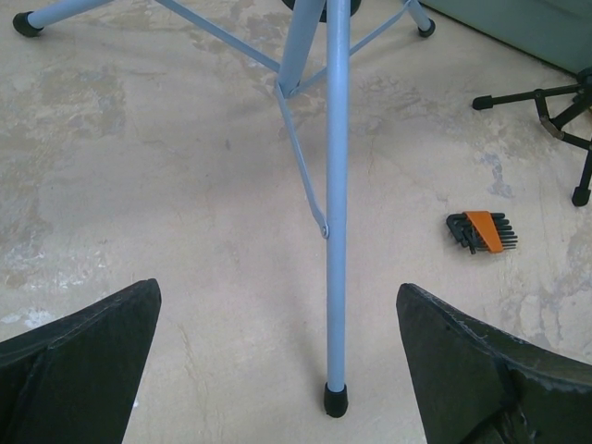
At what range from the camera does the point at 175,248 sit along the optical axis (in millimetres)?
345

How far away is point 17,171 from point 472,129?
46.7 centimetres

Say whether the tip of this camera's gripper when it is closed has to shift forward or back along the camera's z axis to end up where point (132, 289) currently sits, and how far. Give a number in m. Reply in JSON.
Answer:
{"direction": "back", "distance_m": 0.021}

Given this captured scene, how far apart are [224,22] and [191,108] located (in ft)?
0.40

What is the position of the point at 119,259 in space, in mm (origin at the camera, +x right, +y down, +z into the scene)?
(-147, 31, 332)

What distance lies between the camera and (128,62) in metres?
0.40

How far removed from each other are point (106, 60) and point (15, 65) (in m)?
0.08

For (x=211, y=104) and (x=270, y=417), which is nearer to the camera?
(x=270, y=417)

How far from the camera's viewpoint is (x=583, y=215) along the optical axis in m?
0.45

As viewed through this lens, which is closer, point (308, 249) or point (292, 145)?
point (308, 249)

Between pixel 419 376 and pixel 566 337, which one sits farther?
pixel 566 337

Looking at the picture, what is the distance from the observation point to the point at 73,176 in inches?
13.75

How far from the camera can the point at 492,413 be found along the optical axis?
0.08m

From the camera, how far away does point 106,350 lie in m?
0.10

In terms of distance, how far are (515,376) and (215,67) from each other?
1.374 feet

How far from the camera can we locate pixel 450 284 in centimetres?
38.8

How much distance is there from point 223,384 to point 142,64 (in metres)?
0.32

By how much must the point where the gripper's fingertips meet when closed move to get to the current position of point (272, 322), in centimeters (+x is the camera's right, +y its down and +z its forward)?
(-1.3, 6.1, 19.2)

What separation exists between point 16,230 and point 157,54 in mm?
219

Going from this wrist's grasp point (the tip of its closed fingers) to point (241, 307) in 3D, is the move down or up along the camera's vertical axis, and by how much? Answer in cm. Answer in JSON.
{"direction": "down", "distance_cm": 4.8}

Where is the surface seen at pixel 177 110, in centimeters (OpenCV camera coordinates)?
(-11.7, -11.0, 39.4)

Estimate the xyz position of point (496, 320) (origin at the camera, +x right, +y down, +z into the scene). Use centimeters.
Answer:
(19.4, 9.6, 38.4)

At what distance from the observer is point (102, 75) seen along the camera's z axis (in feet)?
1.28

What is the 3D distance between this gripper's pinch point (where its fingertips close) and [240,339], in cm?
19.9

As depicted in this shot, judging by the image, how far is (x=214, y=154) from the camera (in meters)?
0.39

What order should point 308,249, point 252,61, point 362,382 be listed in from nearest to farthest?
point 362,382, point 308,249, point 252,61

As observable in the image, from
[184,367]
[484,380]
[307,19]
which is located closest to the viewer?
[484,380]
